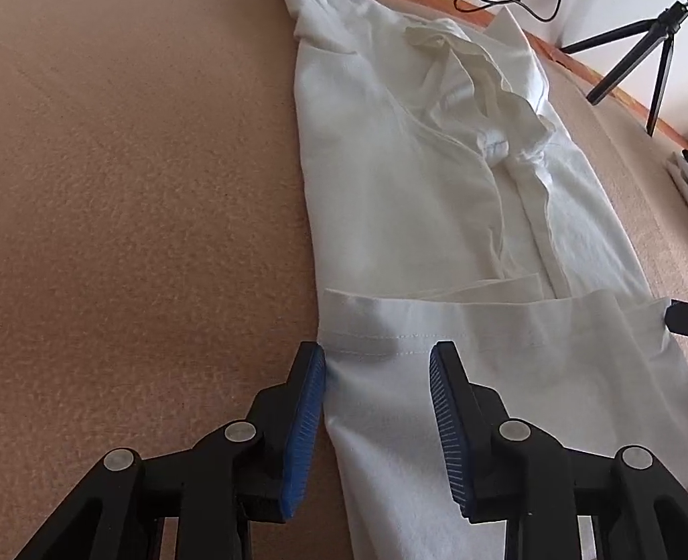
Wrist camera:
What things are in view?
White garment, black gripper fingers, black tripod, brown surface, dark cable
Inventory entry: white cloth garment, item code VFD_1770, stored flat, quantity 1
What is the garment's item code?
VFD_1770
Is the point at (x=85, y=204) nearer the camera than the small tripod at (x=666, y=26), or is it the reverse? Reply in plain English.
The point at (x=85, y=204), by the look of it.
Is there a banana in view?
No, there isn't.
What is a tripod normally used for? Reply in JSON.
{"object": "tripod", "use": "holding a camera or other device steady"}
